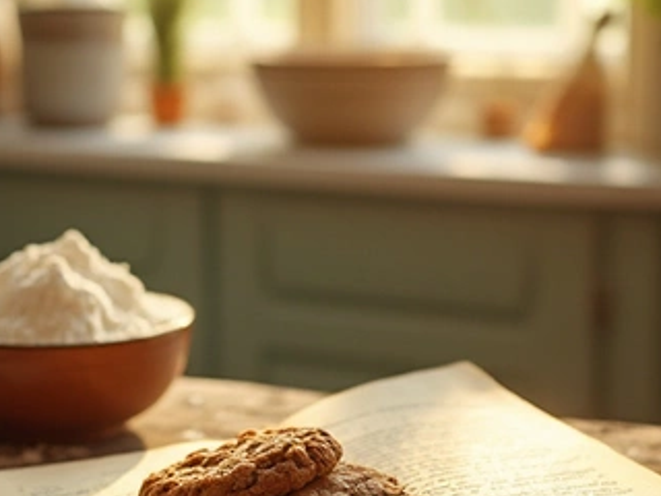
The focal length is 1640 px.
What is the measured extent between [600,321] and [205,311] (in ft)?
2.09

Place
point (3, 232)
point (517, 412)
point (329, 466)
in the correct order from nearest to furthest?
point (329, 466)
point (517, 412)
point (3, 232)

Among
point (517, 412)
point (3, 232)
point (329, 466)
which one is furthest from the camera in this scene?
point (3, 232)

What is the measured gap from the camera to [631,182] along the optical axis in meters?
2.27

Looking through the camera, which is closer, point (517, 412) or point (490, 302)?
point (517, 412)

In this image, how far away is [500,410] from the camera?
1182mm

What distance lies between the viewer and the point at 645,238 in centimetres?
232

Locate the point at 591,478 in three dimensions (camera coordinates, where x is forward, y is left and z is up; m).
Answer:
(1.04, -0.17, -0.15)

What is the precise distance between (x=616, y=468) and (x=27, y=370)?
46 cm

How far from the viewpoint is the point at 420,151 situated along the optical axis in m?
2.59

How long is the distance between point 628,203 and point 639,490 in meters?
1.30

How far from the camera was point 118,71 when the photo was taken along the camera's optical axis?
2.86m

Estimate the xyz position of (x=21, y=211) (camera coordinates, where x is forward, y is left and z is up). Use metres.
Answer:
(2.76, 0.52, 0.06)

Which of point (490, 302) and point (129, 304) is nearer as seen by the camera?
point (129, 304)

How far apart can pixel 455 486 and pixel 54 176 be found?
1.80m

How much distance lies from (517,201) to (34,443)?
3.86ft

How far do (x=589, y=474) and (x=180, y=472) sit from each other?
264 mm

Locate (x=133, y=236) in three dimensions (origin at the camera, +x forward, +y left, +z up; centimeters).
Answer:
(265, 32, 2)

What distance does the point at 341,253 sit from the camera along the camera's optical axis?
2.49m

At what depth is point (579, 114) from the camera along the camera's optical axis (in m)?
2.53

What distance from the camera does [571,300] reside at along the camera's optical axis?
2.36 metres

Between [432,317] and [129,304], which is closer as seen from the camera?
[129,304]

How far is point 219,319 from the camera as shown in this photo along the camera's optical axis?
260cm
